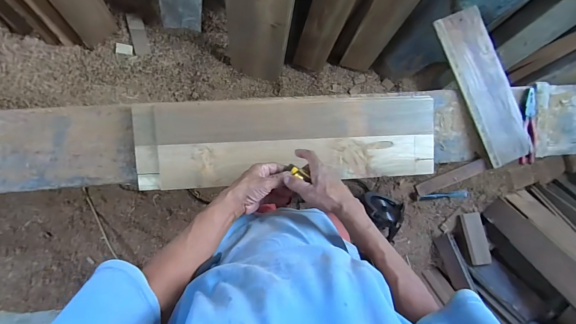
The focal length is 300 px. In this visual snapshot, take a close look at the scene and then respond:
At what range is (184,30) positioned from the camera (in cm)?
101.7

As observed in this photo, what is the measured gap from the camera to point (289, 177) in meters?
0.555

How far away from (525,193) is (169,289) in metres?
1.531

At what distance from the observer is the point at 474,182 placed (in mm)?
1342

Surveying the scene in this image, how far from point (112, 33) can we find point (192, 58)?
24.9 centimetres

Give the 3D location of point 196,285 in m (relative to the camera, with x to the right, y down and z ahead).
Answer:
(-0.118, 0.160, 0.393)

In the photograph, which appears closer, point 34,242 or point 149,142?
point 149,142

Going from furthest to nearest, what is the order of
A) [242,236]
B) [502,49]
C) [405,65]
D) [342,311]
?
[405,65] → [502,49] → [242,236] → [342,311]

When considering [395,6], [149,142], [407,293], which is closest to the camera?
[407,293]

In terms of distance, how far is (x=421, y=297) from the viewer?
420mm

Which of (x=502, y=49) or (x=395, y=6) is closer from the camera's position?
(x=395, y=6)

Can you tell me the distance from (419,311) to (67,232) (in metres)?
1.446

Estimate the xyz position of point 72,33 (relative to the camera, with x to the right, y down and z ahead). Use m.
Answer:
(-0.645, -0.385, 0.908)

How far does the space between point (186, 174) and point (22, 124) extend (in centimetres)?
34.9

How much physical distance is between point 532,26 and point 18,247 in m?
2.026

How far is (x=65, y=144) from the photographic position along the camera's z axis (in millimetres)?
655

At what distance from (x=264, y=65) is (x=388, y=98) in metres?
0.549

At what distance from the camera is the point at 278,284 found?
0.341 meters

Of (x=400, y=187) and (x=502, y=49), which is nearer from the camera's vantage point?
(x=502, y=49)

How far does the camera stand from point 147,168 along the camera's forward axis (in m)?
0.657

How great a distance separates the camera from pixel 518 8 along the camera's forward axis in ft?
2.784

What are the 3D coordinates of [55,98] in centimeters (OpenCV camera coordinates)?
(-70.1, -19.2, 92.1)

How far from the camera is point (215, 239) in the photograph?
0.498 m
